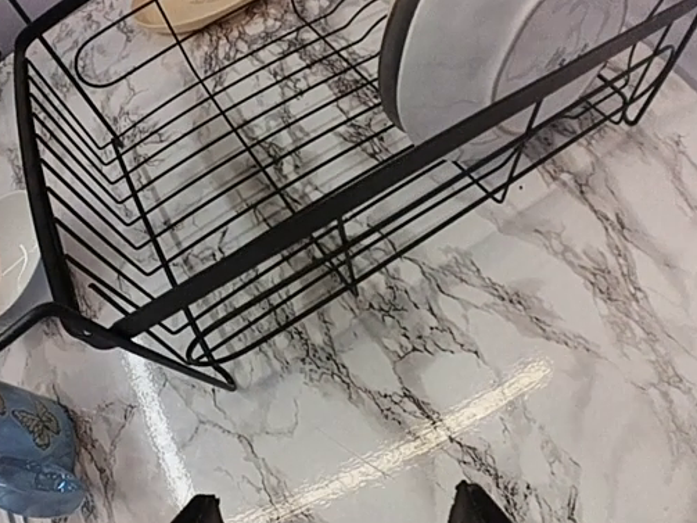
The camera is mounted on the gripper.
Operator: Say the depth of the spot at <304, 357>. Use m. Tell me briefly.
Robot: The spot at <304, 357> lies at roughly 0.308 meters from the camera.
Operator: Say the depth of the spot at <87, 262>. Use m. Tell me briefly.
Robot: The spot at <87, 262> lies at roughly 0.366 meters from the camera.
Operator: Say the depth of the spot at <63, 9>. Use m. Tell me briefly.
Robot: The spot at <63, 9> lies at roughly 0.300 meters from the camera.
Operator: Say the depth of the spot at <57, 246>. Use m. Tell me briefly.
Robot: The spot at <57, 246> lies at roughly 0.191 meters from the camera.
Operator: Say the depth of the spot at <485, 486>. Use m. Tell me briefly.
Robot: The spot at <485, 486> lies at roughly 0.258 meters from the camera.
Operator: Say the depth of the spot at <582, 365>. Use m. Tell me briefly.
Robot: The spot at <582, 365> lies at roughly 0.280 meters from the camera.
